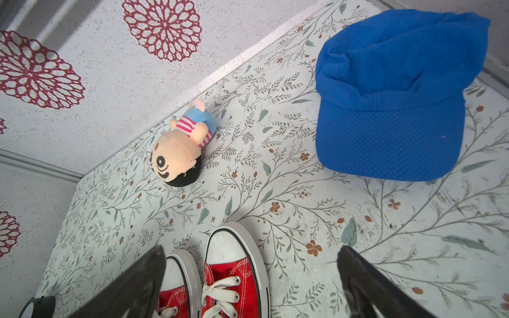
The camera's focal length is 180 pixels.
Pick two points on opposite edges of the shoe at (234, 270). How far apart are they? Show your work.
True size ≈ 8.7 cm
Edge pixels: (204, 270), (266, 270)
Size in the image = 266 - 204 = 62 px
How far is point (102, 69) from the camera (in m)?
0.496
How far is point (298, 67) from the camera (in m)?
0.392
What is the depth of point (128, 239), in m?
0.435
